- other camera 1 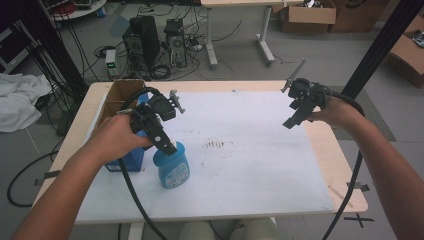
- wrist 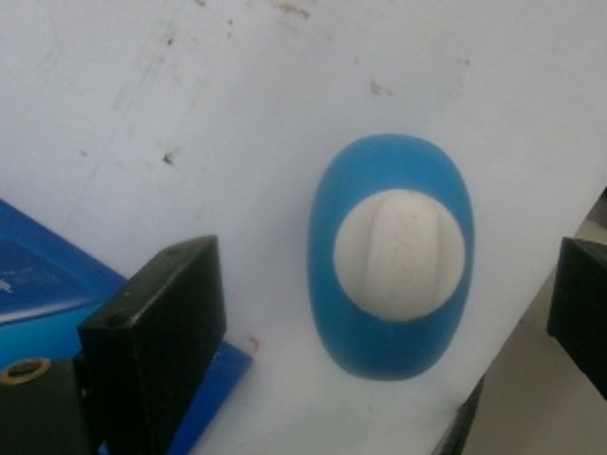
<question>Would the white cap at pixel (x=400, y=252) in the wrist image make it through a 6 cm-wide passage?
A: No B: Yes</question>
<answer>B</answer>
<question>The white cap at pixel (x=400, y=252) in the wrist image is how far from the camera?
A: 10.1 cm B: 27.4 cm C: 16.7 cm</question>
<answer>A</answer>
